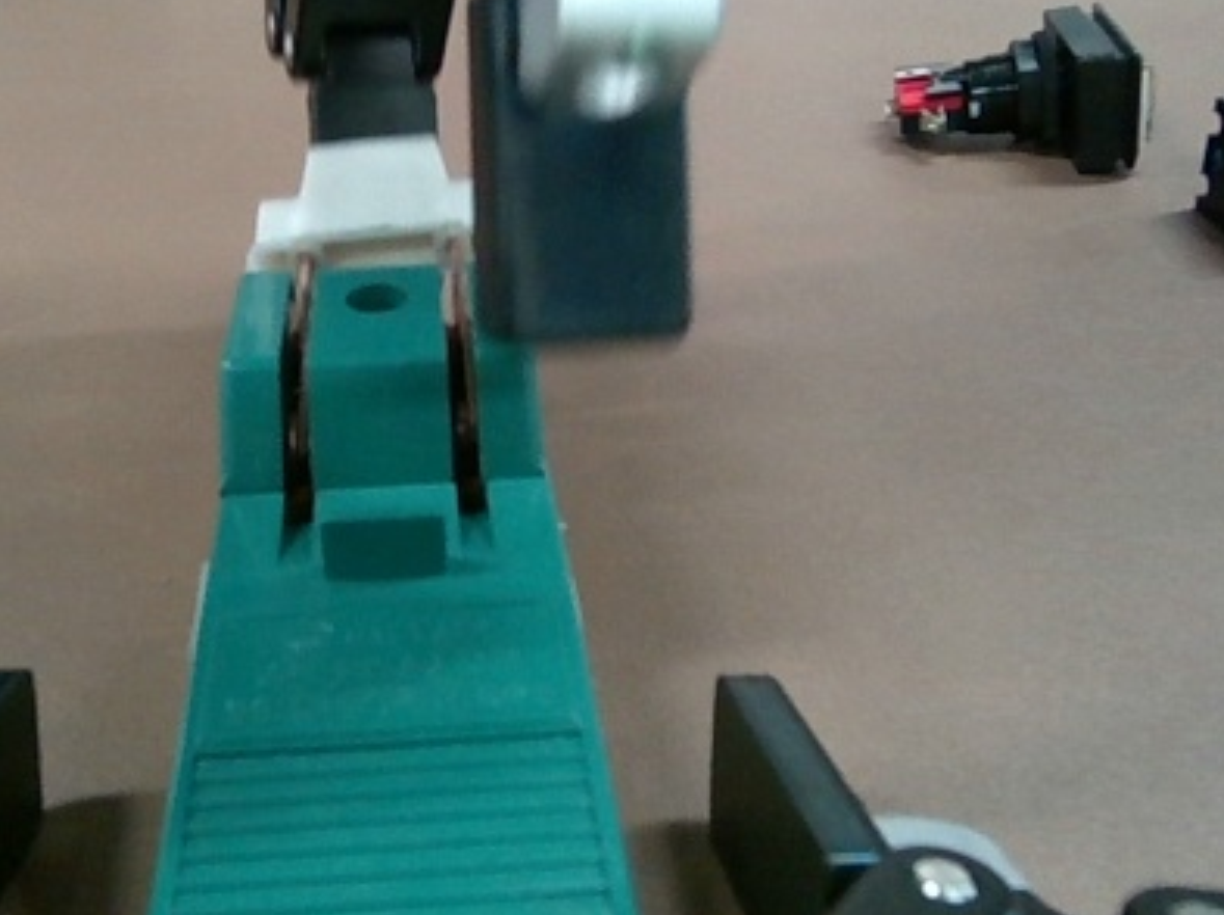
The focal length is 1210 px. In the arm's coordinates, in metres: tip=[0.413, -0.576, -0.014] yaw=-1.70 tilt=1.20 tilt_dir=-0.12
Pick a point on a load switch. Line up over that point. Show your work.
Load switch: at (384, 583)
Going straight down, the gripper lands at: (379, 743)
Error right in the image ≈ 0.003 m
Error up in the image ≈ -0.011 m, ignoring height (the point only appears above the landing spot because of the viewpoint)
Image right, in the arm's axes = (cos(yaw), sin(yaw)) = (cos(-1.70), sin(-1.70)) = (-0.129, -0.992)
Image up, in the arm's axes = (-sin(yaw), cos(yaw)) = (0.992, -0.129)
Move = error right × image right + error up × image up = 0.003 × (-0.129, -0.992) + (-0.011) × (0.992, -0.129) = (-0.011, -0.002) m
Goal = tip + move = (0.413, -0.576) + (-0.011, -0.002) = (0.402, -0.578) m
Distance to move = √((-0.011)² + (-0.002)²) = 0.011 m
Lined up already (within 0.02 m)? 0.011 < 0.02, so yes
